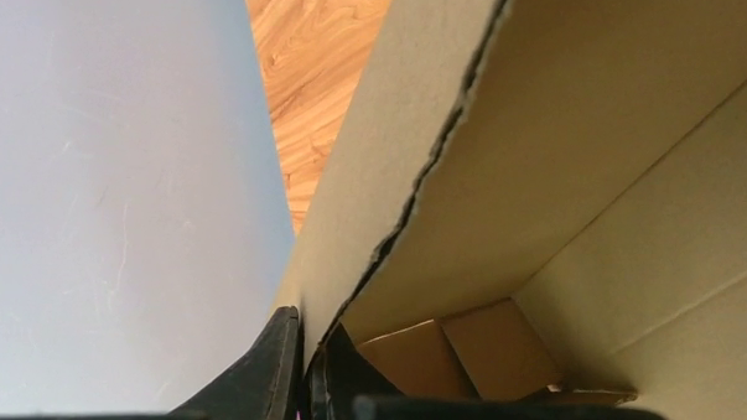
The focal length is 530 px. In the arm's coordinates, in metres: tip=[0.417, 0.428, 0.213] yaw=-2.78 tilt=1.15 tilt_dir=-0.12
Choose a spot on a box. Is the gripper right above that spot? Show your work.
Box: at (581, 170)
Spot straight below the gripper: (694, 214)
Error right in the image ≈ -0.014 m
Error up in the image ≈ 0.023 m
Image right, in the arm's axes = (cos(yaw), sin(yaw)) = (cos(-2.78), sin(-2.78)) = (-0.935, -0.354)
Image up, in the arm's axes = (-sin(yaw), cos(yaw)) = (0.354, -0.935)
Move = error right × image right + error up × image up = -0.014 × (-0.935, -0.354) + 0.023 × (0.354, -0.935) = (0.021, -0.017) m
Target = tip + move = (0.417, 0.428) + (0.021, -0.017) = (0.438, 0.411) m
Length of the move = √(0.021² + (-0.017)²) = 0.027 m
Lined up (within 0.02 m)? 0.027 ≥ 0.02, so no
